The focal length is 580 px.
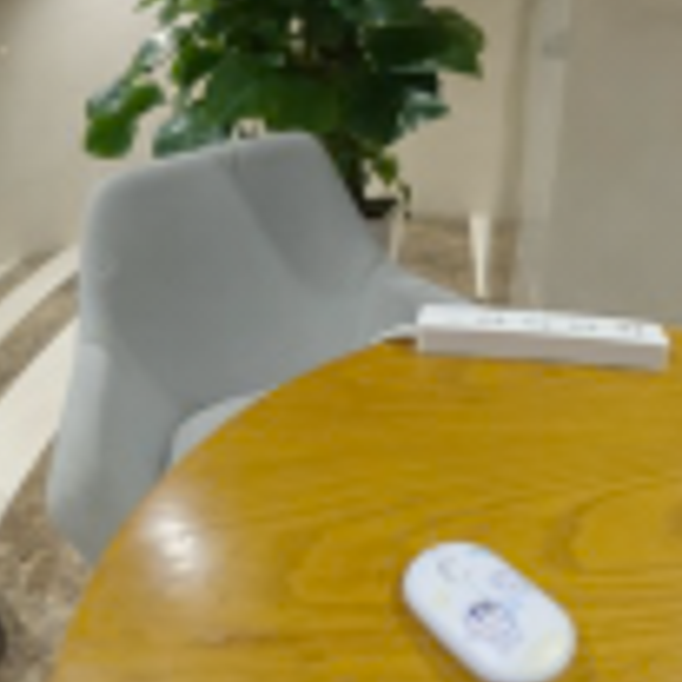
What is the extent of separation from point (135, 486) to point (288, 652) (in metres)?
0.557

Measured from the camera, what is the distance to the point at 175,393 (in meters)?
1.035

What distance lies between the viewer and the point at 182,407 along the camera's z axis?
1.039 metres

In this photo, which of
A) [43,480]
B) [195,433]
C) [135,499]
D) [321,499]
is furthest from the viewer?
[43,480]

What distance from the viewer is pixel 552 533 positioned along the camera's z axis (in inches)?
12.96

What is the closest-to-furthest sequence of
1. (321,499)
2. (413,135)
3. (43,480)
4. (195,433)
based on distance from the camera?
(321,499) → (195,433) → (43,480) → (413,135)

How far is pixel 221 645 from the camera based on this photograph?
289mm

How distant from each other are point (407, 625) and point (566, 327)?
0.325 meters

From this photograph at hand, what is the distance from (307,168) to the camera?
107.8 centimetres

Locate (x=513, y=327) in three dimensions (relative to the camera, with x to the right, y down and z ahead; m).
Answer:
(0.153, -0.015, 0.511)

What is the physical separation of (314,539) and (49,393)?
2.170m

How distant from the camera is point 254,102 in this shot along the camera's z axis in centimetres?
117.2

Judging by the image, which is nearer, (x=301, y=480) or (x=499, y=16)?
(x=301, y=480)

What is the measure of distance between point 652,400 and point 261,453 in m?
0.326

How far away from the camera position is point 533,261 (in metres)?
1.069

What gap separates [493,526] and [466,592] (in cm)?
7.3

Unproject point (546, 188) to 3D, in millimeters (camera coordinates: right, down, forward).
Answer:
(333, -278, 942)

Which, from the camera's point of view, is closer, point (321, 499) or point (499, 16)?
point (321, 499)

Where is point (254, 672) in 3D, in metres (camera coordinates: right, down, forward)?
(-0.054, 0.169, 0.271)

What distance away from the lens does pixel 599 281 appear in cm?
93.8

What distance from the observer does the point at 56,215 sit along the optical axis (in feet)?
12.837

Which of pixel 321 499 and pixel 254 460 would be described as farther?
pixel 254 460

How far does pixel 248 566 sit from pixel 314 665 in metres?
0.084
